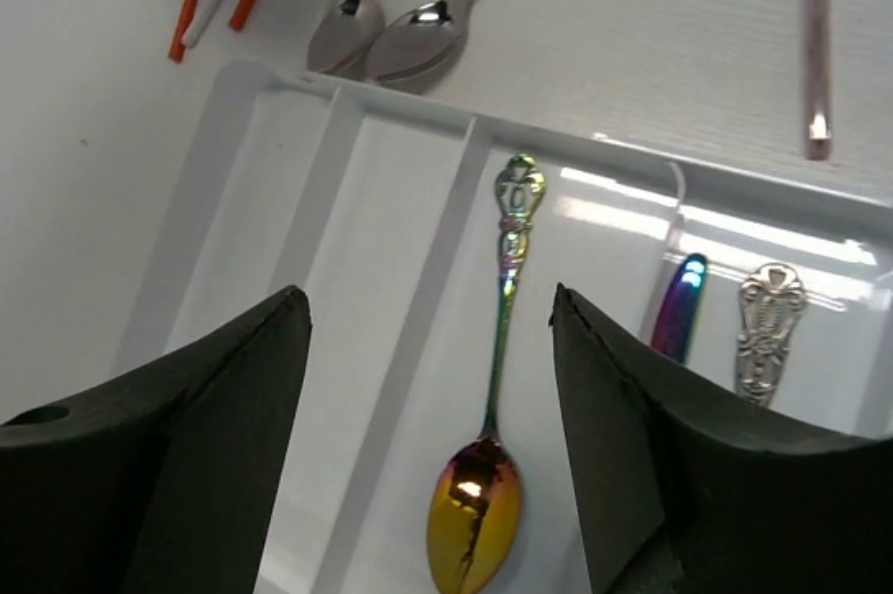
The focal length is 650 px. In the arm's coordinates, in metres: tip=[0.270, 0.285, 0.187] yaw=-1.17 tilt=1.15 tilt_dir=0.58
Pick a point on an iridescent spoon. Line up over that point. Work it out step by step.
Iridescent spoon: pixel (486, 478)
Going straight down, the gripper lands at: (574, 344)
Gap right in the image: about -0.036 m
Gap up in the image: about -0.059 m
Image right, in the arm's axes = (cos(yaw), sin(yaw)) = (cos(-1.17), sin(-1.17)) = (0.390, -0.921)
Image up, in the arm's axes = (-sin(yaw), cos(yaw)) = (0.921, 0.390)
Move = gap right * image right + gap up * image up = -0.036 * (0.390, -0.921) + (-0.059) * (0.921, 0.390) = (-0.068, 0.010) m
Target = tip + move = (0.270, 0.285) + (-0.068, 0.010) = (0.202, 0.295) m
Distance to move = sqrt((-0.068)^2 + 0.010^2) = 0.069 m
Lined up before the move (within 0.02 m)? 0.069 >= 0.02, so no
